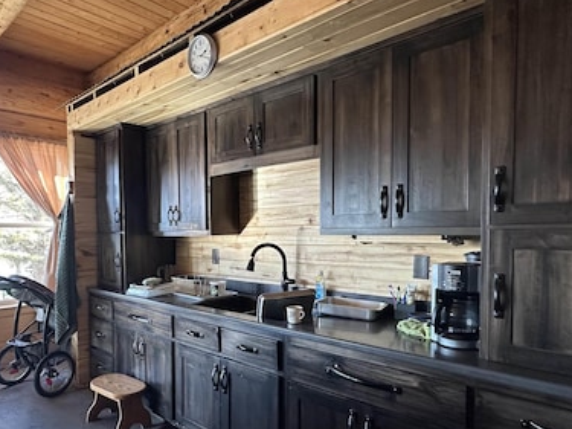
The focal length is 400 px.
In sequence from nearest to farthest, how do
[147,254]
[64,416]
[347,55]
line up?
[347,55] < [64,416] < [147,254]

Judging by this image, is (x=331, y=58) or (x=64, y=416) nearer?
(x=331, y=58)

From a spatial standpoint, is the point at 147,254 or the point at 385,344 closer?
the point at 385,344

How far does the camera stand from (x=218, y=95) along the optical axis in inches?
109

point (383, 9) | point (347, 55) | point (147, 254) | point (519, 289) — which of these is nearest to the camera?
point (519, 289)

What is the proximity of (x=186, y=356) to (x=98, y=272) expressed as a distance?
5.30ft

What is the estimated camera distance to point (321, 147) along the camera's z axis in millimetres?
2344

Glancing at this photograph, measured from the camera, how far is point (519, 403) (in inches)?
57.3

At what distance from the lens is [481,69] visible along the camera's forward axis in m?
1.87

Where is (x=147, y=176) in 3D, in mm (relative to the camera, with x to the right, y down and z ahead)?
(-1248, -327, 3484)

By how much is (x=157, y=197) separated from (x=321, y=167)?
167 centimetres

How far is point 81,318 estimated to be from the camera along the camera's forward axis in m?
3.48

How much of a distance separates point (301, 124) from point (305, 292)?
3.24 ft

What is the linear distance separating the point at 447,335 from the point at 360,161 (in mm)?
945

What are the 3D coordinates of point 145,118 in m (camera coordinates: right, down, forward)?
(-1.17, -0.78, 3.26)

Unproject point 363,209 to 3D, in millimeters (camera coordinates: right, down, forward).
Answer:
(387, -12, 2176)

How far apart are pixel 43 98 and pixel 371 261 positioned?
11.9ft

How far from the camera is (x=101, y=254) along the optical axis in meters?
3.62

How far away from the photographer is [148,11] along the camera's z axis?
10.4ft

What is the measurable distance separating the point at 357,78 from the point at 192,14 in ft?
5.35

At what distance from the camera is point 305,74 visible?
2.43m

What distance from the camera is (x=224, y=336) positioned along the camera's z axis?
7.63 feet

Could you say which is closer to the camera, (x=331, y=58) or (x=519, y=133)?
(x=519, y=133)
